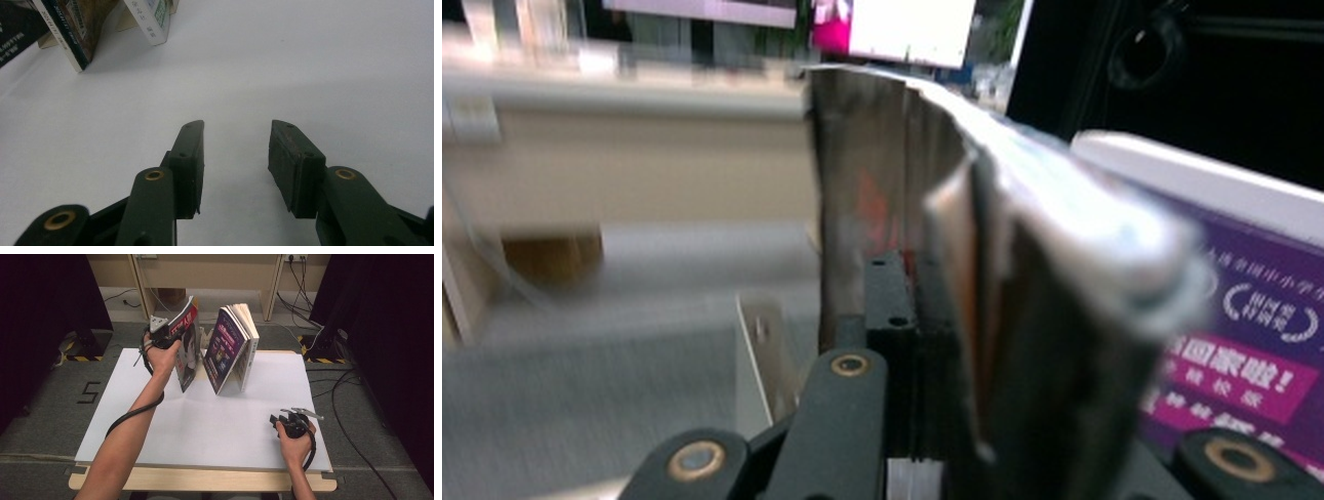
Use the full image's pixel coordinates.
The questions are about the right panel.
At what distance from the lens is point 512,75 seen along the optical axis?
1.084 m

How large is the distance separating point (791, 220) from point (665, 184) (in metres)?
0.390

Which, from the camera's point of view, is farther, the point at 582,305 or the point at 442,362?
the point at 582,305

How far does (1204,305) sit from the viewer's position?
7.79 inches

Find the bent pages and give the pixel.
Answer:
[1023,310]

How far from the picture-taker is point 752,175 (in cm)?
142.1

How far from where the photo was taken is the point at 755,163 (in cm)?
141.2

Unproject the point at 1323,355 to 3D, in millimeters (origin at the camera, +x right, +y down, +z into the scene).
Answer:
(160, 39, 174)

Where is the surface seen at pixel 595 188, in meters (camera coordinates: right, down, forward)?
(-0.778, -0.169, 1.270)

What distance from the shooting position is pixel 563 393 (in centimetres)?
123.6

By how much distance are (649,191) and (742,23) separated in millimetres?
790

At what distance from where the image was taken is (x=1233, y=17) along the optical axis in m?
1.063

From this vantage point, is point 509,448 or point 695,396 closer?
point 509,448

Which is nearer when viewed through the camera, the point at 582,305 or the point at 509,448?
the point at 509,448

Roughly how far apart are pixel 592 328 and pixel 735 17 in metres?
1.168

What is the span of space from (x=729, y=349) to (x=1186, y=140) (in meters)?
1.395

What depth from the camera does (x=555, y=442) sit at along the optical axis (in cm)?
111.1

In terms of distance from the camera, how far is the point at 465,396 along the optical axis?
1178 millimetres
